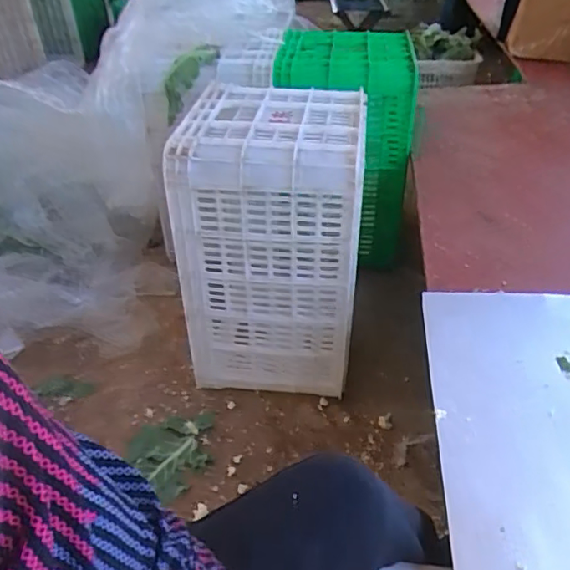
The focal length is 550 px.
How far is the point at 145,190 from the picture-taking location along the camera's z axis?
4.308 ft

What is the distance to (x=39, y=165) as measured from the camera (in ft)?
4.16

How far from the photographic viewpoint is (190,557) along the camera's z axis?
343 mm

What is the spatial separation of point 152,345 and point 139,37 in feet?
2.09

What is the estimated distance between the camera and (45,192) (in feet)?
4.18

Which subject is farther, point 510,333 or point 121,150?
point 121,150

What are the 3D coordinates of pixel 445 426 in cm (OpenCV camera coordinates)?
(18.6, 16.4, 64.2)

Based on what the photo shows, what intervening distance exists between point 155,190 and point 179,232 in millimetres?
481

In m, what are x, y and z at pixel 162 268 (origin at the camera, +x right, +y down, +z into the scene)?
(-0.297, -0.040, 1.346)

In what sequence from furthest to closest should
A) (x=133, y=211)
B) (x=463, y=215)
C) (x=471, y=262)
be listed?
(x=133, y=211) > (x=463, y=215) > (x=471, y=262)

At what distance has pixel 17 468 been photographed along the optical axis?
0.22 meters

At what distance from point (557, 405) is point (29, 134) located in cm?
119.1

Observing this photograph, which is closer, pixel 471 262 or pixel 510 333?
pixel 510 333

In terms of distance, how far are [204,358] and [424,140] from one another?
0.69m

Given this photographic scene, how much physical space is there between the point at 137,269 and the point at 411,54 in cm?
80.2

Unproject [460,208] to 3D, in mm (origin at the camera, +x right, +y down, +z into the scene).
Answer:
(315, -137, 995)

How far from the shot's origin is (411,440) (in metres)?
1.00

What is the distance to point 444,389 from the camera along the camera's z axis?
0.68 meters

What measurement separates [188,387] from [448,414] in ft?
2.00

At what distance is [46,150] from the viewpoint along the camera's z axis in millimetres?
1261

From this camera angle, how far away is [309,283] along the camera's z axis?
2.963 ft

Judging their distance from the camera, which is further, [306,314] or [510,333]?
[306,314]

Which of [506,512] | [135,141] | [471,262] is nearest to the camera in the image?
[506,512]
